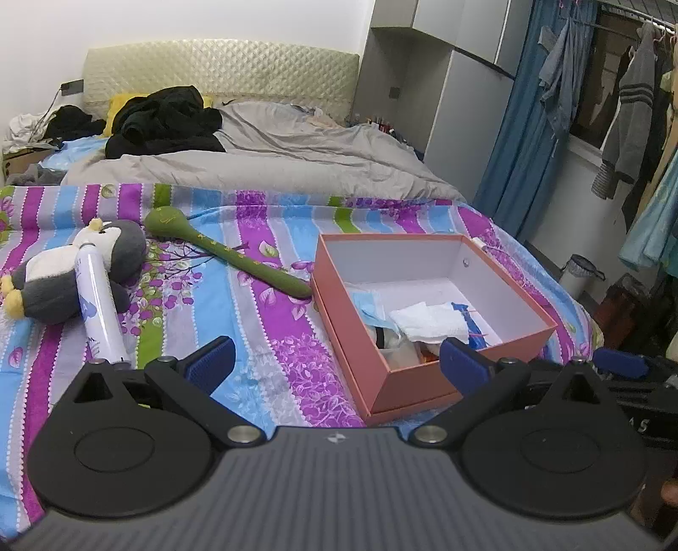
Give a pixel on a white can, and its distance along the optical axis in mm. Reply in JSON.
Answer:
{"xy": [100, 305], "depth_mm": 369}

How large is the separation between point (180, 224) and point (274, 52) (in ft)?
5.209

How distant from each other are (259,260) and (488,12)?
2225 mm

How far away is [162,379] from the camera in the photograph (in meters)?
0.077

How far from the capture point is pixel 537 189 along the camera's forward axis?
2.022m

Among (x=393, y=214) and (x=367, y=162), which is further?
(x=367, y=162)

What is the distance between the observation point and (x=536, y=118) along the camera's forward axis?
1877 millimetres

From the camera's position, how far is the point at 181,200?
2.365 ft

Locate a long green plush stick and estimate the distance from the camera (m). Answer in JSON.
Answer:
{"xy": [229, 254], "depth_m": 0.612}

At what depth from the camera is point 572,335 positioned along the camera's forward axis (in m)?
0.597

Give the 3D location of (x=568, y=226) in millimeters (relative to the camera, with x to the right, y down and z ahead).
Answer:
(1757, -300, 1947)

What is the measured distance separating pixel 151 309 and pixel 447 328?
49.6 centimetres

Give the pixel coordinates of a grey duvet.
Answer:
(276, 157)

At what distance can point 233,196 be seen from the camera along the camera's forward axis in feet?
2.500

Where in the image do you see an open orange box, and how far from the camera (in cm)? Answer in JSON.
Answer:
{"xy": [424, 384], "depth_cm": 36.1}

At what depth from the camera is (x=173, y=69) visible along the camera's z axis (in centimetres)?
144.3

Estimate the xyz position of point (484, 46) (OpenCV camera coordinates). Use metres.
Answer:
(1.008, -1.504, 1.623)

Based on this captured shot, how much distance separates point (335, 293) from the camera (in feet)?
1.566

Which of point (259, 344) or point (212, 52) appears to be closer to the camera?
point (259, 344)

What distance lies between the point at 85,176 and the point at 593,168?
2.766m

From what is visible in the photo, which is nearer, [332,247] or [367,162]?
[332,247]
